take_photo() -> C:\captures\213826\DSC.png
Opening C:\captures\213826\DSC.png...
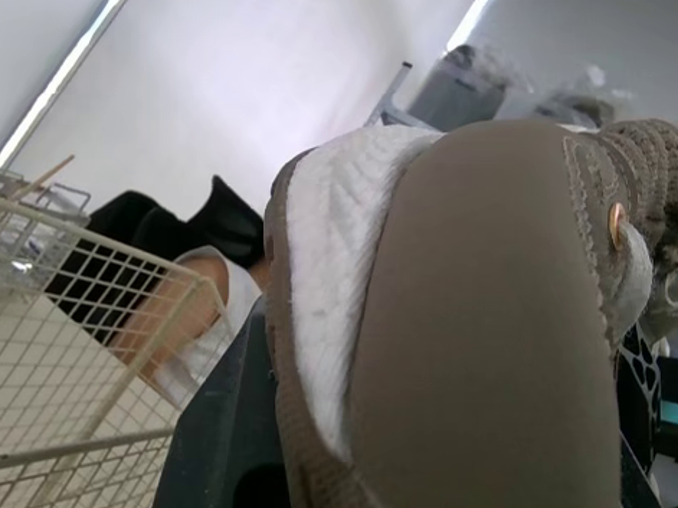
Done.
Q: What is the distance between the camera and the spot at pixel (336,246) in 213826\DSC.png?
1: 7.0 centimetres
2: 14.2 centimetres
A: 1
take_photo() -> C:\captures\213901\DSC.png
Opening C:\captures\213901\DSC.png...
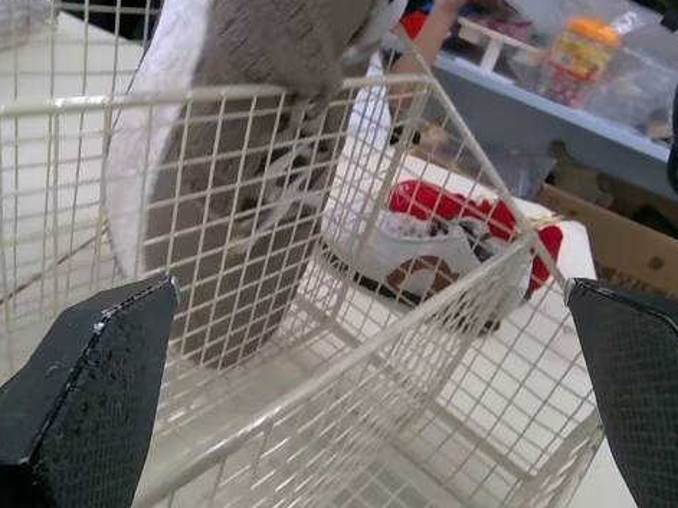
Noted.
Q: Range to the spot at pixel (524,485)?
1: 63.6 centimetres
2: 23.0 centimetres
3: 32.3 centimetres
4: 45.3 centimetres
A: 3
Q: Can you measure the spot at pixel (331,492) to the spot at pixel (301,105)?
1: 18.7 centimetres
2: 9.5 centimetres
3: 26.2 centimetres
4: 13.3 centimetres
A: 1
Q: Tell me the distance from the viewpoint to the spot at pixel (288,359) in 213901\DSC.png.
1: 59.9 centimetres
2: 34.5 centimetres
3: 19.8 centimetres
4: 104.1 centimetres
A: 2
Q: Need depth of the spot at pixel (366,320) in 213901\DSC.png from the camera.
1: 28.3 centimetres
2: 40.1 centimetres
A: 2
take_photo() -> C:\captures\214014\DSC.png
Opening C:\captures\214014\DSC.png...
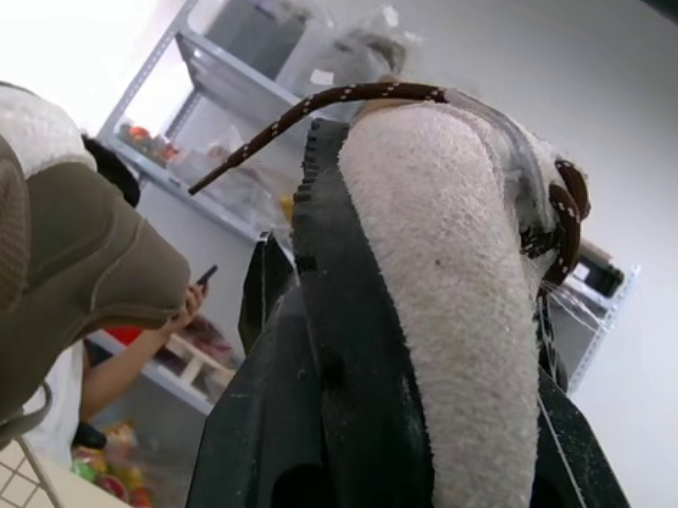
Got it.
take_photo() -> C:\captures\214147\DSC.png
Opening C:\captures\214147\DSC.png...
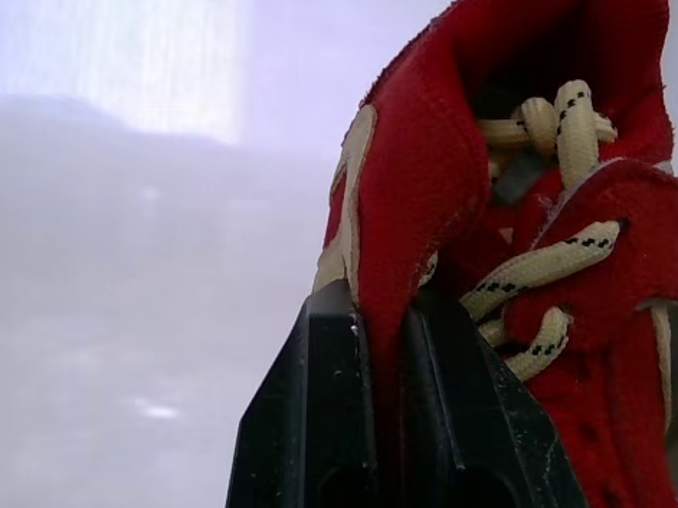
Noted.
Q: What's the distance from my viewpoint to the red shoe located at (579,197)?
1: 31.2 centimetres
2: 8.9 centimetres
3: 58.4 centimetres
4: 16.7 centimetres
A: 2
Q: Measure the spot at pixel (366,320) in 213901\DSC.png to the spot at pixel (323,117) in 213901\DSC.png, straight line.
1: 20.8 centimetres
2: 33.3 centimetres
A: 1
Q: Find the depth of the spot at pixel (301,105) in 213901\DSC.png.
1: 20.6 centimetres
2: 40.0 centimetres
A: 1
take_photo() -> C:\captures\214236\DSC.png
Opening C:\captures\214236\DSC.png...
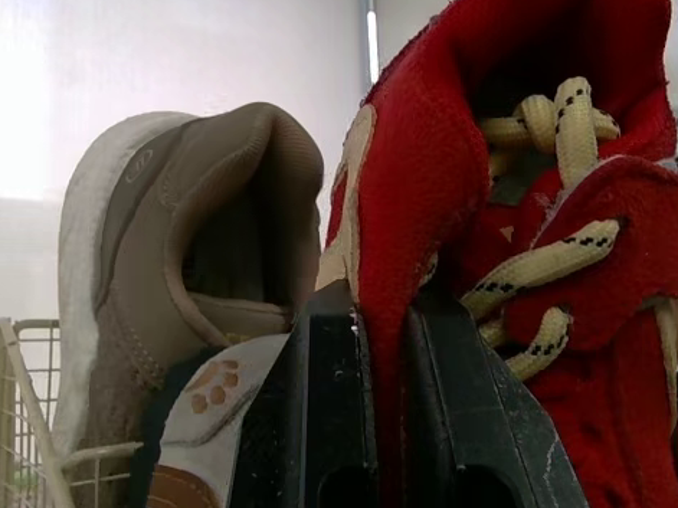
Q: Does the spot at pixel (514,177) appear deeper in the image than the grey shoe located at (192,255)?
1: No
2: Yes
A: 1
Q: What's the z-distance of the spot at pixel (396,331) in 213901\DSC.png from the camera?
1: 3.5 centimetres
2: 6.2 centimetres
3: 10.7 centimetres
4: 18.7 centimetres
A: 4
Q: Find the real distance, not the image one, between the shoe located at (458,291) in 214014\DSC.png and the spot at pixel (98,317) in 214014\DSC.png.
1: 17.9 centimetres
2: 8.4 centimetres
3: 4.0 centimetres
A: 1
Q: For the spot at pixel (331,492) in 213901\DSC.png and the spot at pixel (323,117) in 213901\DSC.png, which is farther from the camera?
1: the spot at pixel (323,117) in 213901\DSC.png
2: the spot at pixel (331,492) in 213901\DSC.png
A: 2
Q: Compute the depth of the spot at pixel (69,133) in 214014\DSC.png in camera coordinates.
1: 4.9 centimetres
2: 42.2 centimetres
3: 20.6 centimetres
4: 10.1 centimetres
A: 3
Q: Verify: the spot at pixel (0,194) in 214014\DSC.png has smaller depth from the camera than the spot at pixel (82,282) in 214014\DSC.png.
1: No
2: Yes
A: 2
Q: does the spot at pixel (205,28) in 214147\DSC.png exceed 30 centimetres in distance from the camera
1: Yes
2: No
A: 1
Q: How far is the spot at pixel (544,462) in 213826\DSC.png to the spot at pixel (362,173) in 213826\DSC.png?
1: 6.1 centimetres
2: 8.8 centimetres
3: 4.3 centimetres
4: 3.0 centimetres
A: 3
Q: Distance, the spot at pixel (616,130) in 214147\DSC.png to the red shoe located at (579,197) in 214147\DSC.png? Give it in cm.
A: 2.0 centimetres.
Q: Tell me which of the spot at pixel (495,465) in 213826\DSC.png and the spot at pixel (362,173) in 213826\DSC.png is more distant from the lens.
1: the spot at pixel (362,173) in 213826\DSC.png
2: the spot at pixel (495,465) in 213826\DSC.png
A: 1
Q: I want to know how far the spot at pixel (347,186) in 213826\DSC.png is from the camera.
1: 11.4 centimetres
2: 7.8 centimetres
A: 2
